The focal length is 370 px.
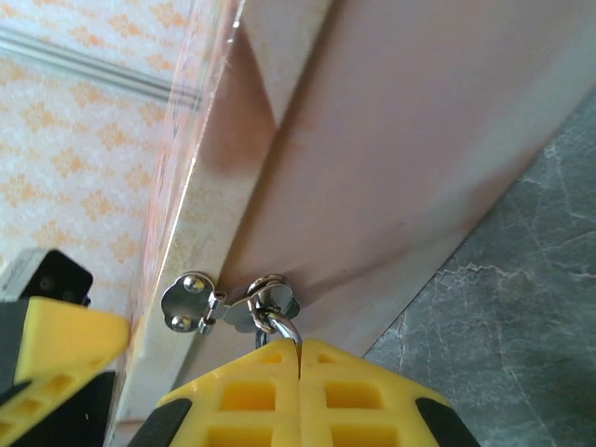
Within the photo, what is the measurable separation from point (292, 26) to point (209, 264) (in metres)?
0.058

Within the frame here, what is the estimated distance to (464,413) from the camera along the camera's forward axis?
102 mm

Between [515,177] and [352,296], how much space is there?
0.059 metres

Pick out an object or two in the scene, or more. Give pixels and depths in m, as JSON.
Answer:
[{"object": "hasp", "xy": [191, 302], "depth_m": 0.098}]

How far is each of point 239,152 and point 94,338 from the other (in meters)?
0.119

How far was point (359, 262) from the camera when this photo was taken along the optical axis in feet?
0.350

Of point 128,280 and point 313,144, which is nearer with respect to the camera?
point 313,144

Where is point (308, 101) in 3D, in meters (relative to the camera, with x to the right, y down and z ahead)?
(0.001, -0.023, 0.071)

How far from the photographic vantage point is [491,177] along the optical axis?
97mm

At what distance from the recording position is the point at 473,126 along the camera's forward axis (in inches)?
3.33

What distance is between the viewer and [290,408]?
0.062 m

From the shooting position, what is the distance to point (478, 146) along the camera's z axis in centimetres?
8.9

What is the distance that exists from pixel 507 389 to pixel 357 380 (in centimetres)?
4.8

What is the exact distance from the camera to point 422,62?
7.2 centimetres

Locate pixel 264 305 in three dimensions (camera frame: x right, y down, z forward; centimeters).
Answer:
(-1.1, 2.4, 10.2)

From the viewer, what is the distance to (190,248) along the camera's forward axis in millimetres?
88

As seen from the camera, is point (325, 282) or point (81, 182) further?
point (81, 182)

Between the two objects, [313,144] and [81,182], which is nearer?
[313,144]
